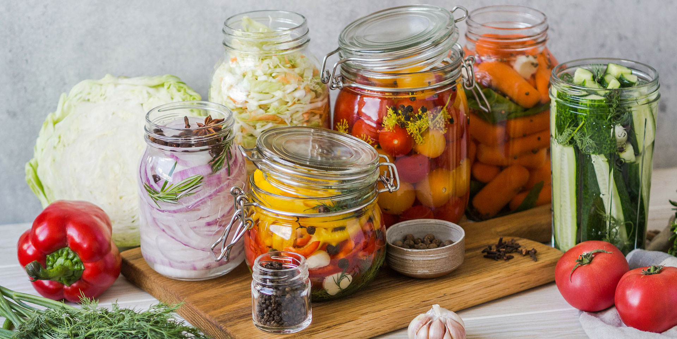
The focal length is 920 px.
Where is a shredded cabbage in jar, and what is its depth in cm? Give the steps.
Location: (269, 86)
Endpoints: (223, 60), (328, 120)
Apparent size = √((328 − 223)² + (120 − 60)²) = 121 px
True size ≈ 11.5 cm
Depth = focal length × true size ÷ apparent size = 920 × 11.5 ÷ 121 = 87.4 cm
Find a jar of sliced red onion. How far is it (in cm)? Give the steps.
Location: (187, 188)
Endpoints: (183, 279), (191, 101)
Apparent size = √((191 − 183)² + (279 − 101)²) = 178 px
True size ≈ 15.8 cm
Depth = focal length × true size ÷ apparent size = 920 × 15.8 ÷ 178 = 81.7 cm
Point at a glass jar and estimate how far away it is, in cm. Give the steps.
Location: (409, 104)
Endpoints: (387, 11), (434, 216)
Apparent size = √((434 − 387)² + (216 − 11)²) = 210 px
True size ≈ 19.7 cm
Depth = focal length × true size ÷ apparent size = 920 × 19.7 ÷ 210 = 86.3 cm
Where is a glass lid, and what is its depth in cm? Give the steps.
Location: (316, 153)
Endpoints: (256, 144), (377, 161)
Apparent size = √((377 − 256)² + (161 − 144)²) = 122 px
True size ≈ 10.6 cm
Depth = focal length × true size ÷ apparent size = 920 × 10.6 ÷ 122 = 79.9 cm
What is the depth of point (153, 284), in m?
0.840
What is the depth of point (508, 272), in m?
0.830
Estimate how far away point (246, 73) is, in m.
0.862
